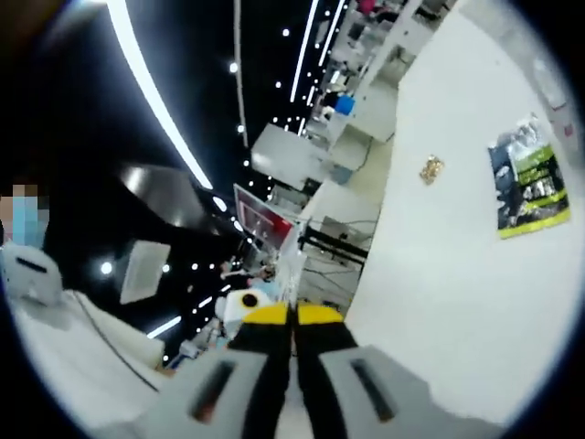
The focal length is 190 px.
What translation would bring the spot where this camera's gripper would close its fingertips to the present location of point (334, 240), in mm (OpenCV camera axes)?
(160, 45, 669)

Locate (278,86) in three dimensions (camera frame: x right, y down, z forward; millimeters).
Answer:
(-393, -3361, 4081)

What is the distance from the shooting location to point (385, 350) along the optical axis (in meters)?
0.237

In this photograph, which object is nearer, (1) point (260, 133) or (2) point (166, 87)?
(2) point (166, 87)

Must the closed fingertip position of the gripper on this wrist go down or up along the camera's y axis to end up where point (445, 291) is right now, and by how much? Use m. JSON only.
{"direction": "down", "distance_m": 0.047}

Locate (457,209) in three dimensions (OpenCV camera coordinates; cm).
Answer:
(26.0, -1.2, 22.1)

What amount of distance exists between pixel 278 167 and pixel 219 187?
1518 mm

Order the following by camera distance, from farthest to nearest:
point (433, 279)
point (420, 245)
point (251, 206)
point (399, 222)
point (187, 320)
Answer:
point (187, 320) → point (251, 206) → point (399, 222) → point (420, 245) → point (433, 279)

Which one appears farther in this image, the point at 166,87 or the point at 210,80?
the point at 210,80

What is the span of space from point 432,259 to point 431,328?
0.114 metres

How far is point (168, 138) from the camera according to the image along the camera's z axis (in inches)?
68.76

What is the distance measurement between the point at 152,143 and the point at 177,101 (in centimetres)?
65.9

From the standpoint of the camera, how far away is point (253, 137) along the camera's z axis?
458.4 centimetres

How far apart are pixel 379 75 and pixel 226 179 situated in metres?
3.980

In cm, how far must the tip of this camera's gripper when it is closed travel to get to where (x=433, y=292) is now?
21.8

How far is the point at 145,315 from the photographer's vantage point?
271.9 cm

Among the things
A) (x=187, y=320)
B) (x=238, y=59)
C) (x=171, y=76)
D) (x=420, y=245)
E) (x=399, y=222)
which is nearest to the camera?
(x=420, y=245)

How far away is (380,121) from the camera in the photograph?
7.509 feet

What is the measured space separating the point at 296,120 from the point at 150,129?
4.618 meters

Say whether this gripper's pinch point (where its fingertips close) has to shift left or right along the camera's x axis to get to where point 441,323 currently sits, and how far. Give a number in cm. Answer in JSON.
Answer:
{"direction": "right", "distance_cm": 18.3}

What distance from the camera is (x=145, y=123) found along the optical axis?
5.171ft

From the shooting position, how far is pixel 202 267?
15.334 ft

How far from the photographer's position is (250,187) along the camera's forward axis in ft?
18.285

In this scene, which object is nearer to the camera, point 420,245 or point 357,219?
point 420,245

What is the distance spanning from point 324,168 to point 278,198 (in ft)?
5.716

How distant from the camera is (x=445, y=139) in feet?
0.951

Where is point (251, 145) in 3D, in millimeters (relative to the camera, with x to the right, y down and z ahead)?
(-1100, -1879, 4717)
